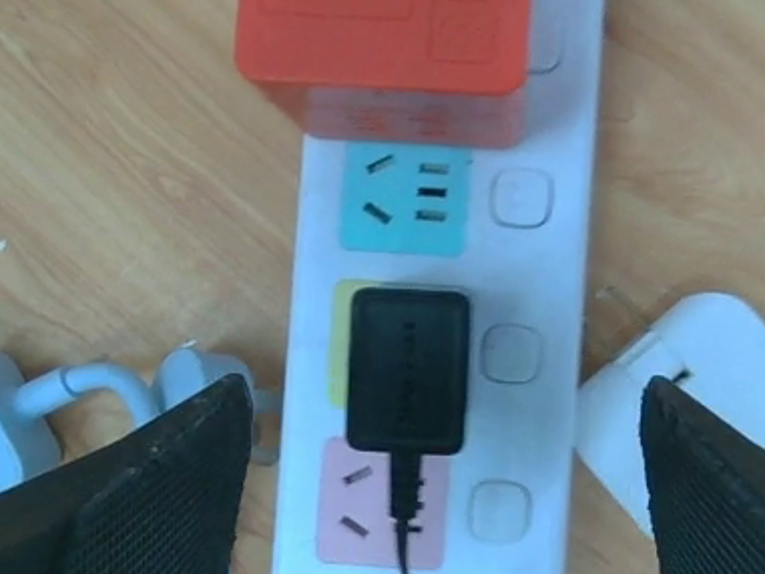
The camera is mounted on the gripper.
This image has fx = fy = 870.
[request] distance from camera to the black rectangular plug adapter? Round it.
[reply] 18 cm
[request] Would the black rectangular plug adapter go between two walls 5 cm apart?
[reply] Yes
